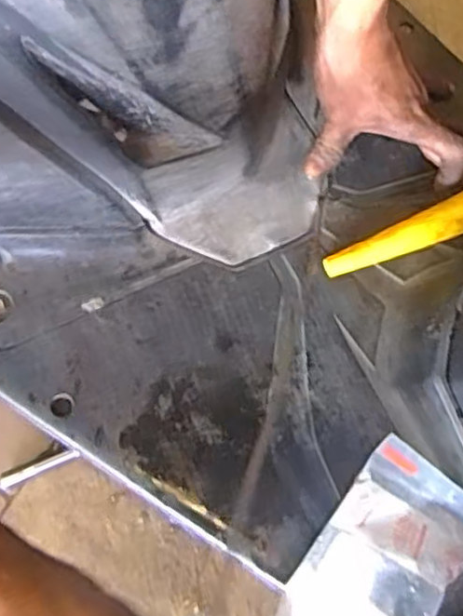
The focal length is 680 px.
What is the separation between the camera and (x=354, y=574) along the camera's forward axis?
0.39 metres

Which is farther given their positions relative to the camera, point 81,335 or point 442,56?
point 442,56

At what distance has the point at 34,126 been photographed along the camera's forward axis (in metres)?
0.33

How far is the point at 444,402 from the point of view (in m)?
0.39

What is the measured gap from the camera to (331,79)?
40.6 cm

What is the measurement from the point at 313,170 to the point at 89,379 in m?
0.20

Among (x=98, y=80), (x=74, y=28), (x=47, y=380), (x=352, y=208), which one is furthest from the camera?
(x=352, y=208)

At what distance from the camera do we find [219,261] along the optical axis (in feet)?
1.47

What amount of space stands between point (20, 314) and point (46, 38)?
186mm

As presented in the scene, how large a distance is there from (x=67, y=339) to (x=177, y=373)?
0.07 metres

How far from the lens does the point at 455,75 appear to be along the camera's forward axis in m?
0.49

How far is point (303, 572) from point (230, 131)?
245 millimetres

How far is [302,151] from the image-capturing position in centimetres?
47.3

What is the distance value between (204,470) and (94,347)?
98mm

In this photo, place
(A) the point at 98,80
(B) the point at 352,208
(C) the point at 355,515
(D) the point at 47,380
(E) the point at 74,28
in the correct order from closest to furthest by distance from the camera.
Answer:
(E) the point at 74,28 → (A) the point at 98,80 → (C) the point at 355,515 → (D) the point at 47,380 → (B) the point at 352,208

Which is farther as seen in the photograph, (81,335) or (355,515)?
(81,335)

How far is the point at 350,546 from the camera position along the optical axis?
0.39m

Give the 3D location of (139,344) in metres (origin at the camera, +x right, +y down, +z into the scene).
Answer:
(-0.056, 0.021, 0.429)

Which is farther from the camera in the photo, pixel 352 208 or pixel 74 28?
pixel 352 208

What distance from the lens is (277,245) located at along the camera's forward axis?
1.492 ft

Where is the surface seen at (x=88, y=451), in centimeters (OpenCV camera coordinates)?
(-8.2, 8.1, 41.4)

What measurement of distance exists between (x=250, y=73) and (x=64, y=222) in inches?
5.62

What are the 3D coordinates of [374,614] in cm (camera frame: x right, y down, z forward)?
(7.9, 16.6, 39.1)
